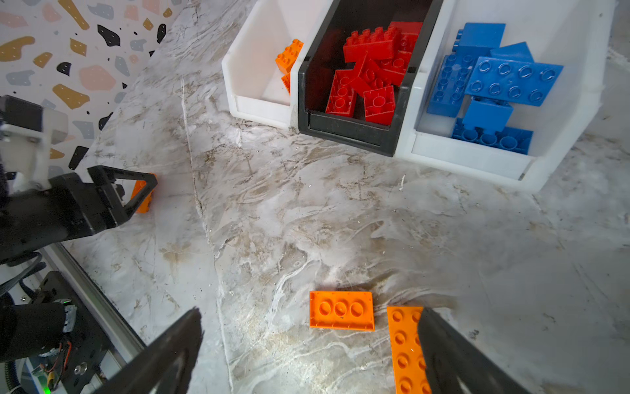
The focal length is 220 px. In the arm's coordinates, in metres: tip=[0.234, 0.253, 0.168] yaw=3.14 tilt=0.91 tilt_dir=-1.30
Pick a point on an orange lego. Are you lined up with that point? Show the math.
Orange lego: at (340, 309)
Where the gripper would land if lowered vertically: (354, 305)
Gap right in the image ≈ -0.015 m
Gap up in the image ≈ -0.005 m
Image right, in the arm's axes = (cos(yaw), sin(yaw)) = (cos(3.14), sin(3.14)) = (-1.000, 0.002)
Image up, in the arm's axes = (-sin(yaw), cos(yaw)) = (-0.002, -1.000)
Move = gap right × image right + gap up × image up = -0.015 × (-1.000, 0.002) + (-0.005) × (-0.002, -1.000) = (0.015, 0.005) m
Goal = tip + move = (0.234, 0.253) + (0.015, 0.005) = (0.249, 0.258) m
Distance to move = √(0.015² + 0.005²) = 0.016 m
Lined up (within 0.02 m)? 0.016 < 0.02, so yes
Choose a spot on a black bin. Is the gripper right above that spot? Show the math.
Black bin: at (351, 15)
Where the gripper would land if lowered vertically: (354, 305)
Gap right in the image ≈ 0.030 m
Gap up in the image ≈ 0.321 m
Image right, in the arm's axes = (cos(yaw), sin(yaw)) = (cos(3.14), sin(3.14)) = (-1.000, 0.002)
Image up, in the arm's axes = (-sin(yaw), cos(yaw)) = (-0.002, -1.000)
Move = gap right × image right + gap up × image up = 0.030 × (-1.000, 0.002) + 0.321 × (-0.002, -1.000) = (-0.031, -0.321) m
Goal = tip + move = (0.234, 0.253) + (-0.031, -0.321) = (0.203, -0.068) m
Distance to move = √((-0.031)² + (-0.321)²) = 0.322 m
Lined up (within 0.02 m)? 0.322 ≥ 0.02, so no
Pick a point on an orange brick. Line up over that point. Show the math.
Orange brick: at (285, 60)
Where the gripper would land if lowered vertically: (354, 305)
Gap right in the image ≈ -0.074 m
Gap up in the image ≈ 0.316 m
Image right, in the arm's axes = (cos(yaw), sin(yaw)) = (cos(3.14), sin(3.14)) = (-1.000, 0.002)
Image up, in the arm's axes = (-sin(yaw), cos(yaw)) = (-0.002, -1.000)
Move = gap right × image right + gap up × image up = -0.074 × (-1.000, 0.002) + 0.316 × (-0.002, -1.000) = (0.073, -0.316) m
Goal = tip + move = (0.234, 0.253) + (0.073, -0.316) = (0.307, -0.063) m
Distance to move = √(0.073² + (-0.316)²) = 0.324 m
Lined up to begin with (within 0.02 m)? 0.324 ≥ 0.02, so no
